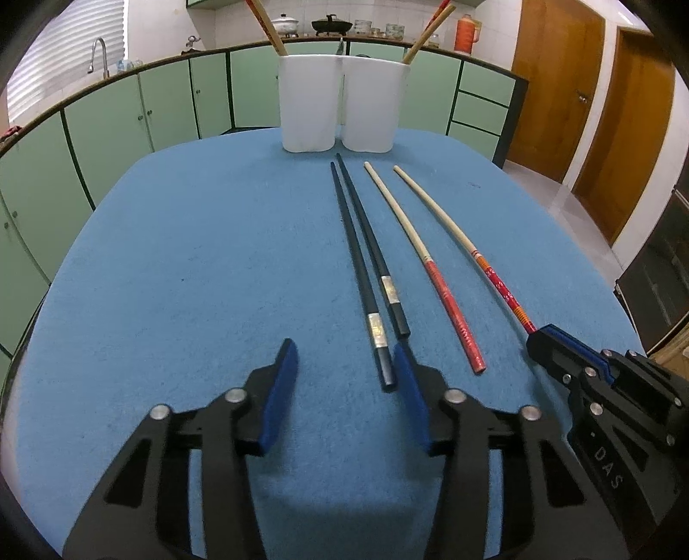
### Quick one: the surface at (228,290) nearer the lens than the surface at (369,412)? Write 1 for yes and 0 for no.
0

### Give me the difference in range between the surface at (180,126) and the surface at (553,238), the first being farther.
The additional distance from the camera to the surface at (180,126), beyond the surface at (553,238), is 1004 mm.

### Estimate the distance from the camera to the surface at (343,262).
Seen from the camera, the surface at (343,262) lies at a depth of 172 mm.

### What's the depth of the surface at (277,289) in this frame?
The range from the camera to the surface at (277,289) is 154 mm.

### What's the range from the camera to the surface at (334,363)?
The distance from the camera to the surface at (334,363) is 126 mm.

### In the actual world, the surface at (277,289) is how far from the surface at (180,126)?
A straight line from the surface at (277,289) to the surface at (180,126) would be 1789 mm long.

